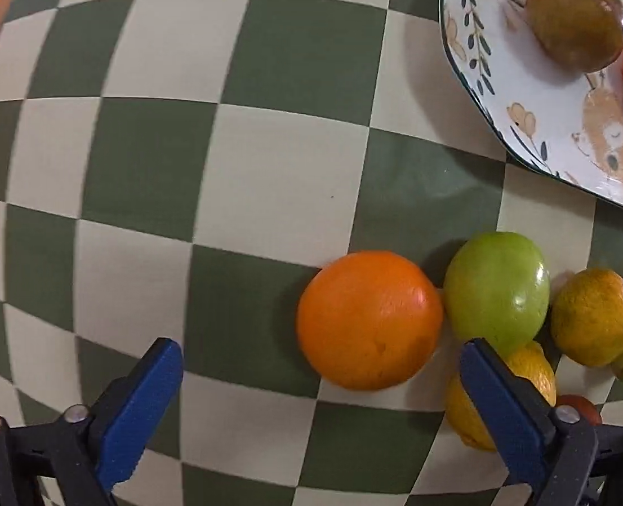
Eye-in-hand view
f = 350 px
Has the point at [225, 67] got more than 0.1 meters of space between it and the camera? Return a boolean.
true

So how far away from us is the point at [396, 163] in this picture?
0.169 meters

Which has the larger depth value, the point at [379, 17] or the point at [411, 324]?
the point at [379, 17]

how far is the point at [225, 67] from the point at [396, 163] in real life
0.105 meters

Need depth of the point at [287, 160] from the camera.
0.170 meters

